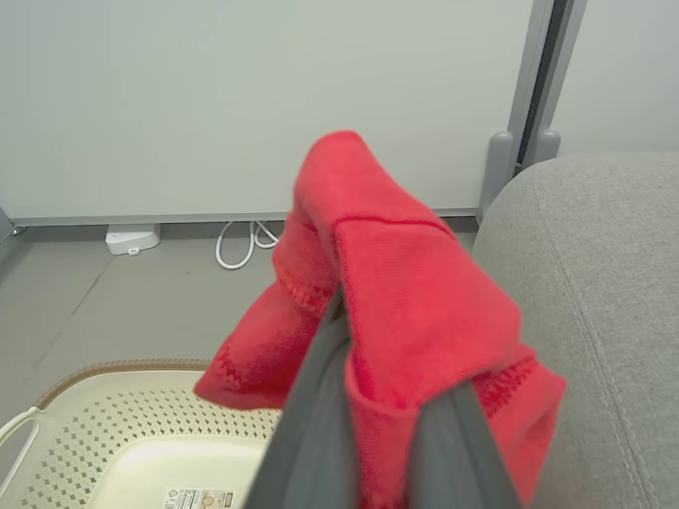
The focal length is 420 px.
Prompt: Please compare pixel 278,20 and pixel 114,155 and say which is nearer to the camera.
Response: Pixel 278,20

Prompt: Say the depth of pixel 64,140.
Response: About 712 millimeters

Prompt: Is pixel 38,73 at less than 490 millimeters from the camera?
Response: No

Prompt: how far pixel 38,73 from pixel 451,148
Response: About 641 millimeters

